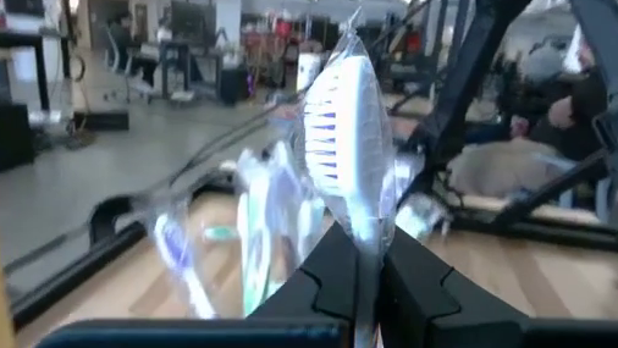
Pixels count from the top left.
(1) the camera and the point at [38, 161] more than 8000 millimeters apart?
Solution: No
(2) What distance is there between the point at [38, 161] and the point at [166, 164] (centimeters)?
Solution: 100.3 centimeters
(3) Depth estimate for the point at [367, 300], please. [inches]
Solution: 3.3 inches
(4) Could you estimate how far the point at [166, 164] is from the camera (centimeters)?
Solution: 353.9 centimeters
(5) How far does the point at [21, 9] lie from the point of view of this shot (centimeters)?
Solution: 348.3 centimeters
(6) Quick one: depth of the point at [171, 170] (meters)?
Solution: 3.381 meters
